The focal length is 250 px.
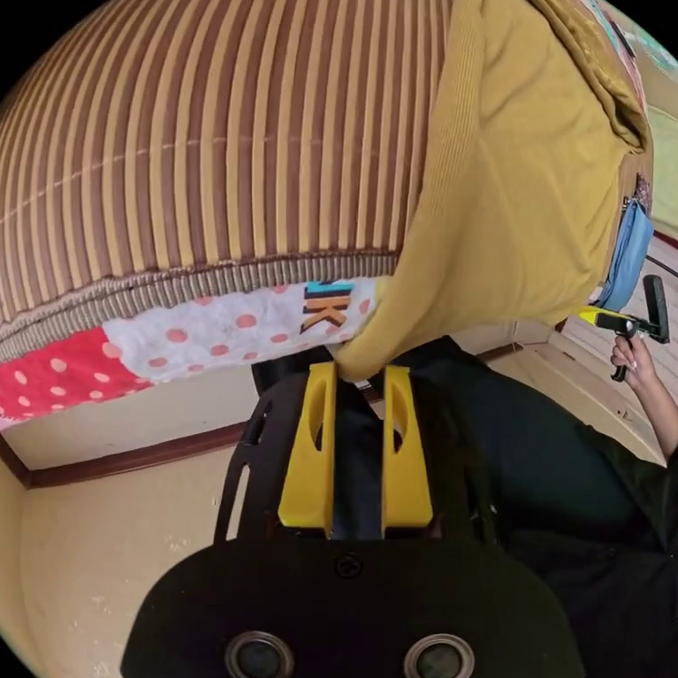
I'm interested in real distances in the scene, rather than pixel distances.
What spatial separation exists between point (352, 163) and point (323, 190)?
2.1 centimetres

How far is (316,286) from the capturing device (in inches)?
5.40

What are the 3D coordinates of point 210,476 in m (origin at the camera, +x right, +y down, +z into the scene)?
(-0.633, 0.632, 0.992)

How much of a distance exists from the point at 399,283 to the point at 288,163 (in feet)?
0.285

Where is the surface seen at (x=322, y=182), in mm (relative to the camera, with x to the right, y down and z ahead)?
(-9, -76, 109)

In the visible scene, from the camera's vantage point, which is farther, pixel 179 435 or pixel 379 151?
pixel 179 435

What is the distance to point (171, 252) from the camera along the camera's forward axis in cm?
9.4

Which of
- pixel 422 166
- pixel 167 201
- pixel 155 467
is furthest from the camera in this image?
pixel 155 467

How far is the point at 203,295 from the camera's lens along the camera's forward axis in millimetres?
110

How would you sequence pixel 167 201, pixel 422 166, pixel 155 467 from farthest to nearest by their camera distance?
pixel 155 467 > pixel 422 166 > pixel 167 201

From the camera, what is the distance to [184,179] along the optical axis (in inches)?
3.25

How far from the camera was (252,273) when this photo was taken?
11.4 cm

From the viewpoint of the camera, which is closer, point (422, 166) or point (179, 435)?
point (422, 166)

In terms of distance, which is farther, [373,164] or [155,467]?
[155,467]

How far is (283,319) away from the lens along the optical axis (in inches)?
5.64

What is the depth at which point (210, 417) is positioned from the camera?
3.554 feet

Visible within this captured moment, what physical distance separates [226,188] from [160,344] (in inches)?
3.34

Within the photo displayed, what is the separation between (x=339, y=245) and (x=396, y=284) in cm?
4.0

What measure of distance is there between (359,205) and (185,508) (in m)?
1.290

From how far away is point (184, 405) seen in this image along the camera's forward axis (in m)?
0.978

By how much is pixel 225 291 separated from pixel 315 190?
0.064m

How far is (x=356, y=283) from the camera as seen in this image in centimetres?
14.6

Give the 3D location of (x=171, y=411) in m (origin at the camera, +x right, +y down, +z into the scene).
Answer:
(-0.769, 0.303, 0.962)
